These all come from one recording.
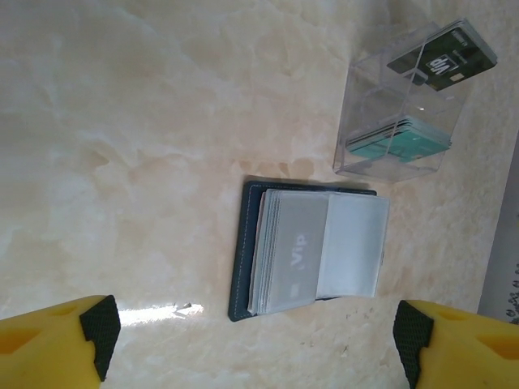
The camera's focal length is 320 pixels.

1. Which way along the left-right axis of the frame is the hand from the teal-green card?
left
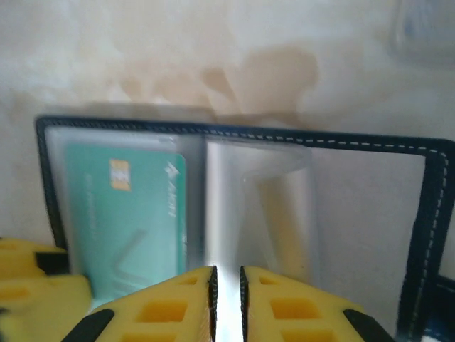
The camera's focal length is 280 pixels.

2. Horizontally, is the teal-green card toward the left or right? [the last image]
left
